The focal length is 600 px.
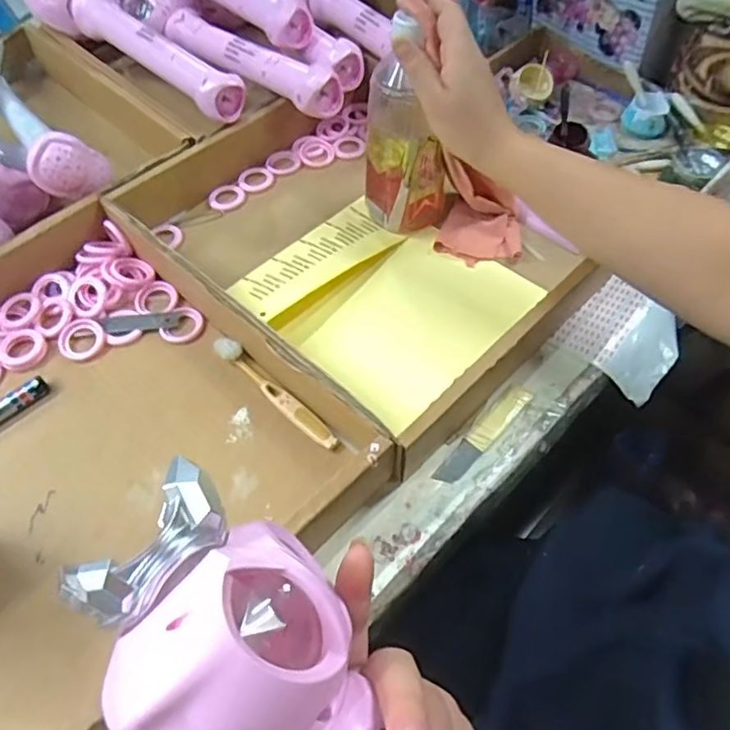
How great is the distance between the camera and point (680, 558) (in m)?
0.441

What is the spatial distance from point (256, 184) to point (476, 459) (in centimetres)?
37.2

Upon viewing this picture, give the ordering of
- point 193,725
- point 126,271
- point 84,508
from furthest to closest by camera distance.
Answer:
point 126,271 > point 84,508 > point 193,725

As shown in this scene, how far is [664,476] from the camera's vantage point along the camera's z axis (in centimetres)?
113.1

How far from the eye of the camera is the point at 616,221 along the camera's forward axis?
43.2 centimetres

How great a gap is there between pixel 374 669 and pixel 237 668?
3.09 inches

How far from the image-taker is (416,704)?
0.225m

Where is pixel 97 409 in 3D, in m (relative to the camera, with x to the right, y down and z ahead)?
(-0.212, 0.035, 0.478)

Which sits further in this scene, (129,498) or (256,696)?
(129,498)

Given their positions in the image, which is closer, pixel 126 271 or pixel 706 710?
pixel 706 710

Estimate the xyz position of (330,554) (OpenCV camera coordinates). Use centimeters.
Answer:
(-2.4, 13.0, 41.5)

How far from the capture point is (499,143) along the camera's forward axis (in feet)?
1.477

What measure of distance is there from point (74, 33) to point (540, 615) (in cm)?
77.2

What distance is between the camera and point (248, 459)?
0.453 metres

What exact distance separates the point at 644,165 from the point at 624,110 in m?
0.090

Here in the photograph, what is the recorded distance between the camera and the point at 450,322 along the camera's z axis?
1.695 ft

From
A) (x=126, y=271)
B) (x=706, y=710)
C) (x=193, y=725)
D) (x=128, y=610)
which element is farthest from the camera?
(x=126, y=271)

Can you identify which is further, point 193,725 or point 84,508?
point 84,508

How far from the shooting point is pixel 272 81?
0.614 meters

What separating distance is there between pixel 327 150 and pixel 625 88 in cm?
35.2

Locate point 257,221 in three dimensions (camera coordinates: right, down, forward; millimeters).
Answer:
(-107, -143, 603)

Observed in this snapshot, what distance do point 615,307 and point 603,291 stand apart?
0.76 inches

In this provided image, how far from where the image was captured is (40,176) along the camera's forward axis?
0.529m
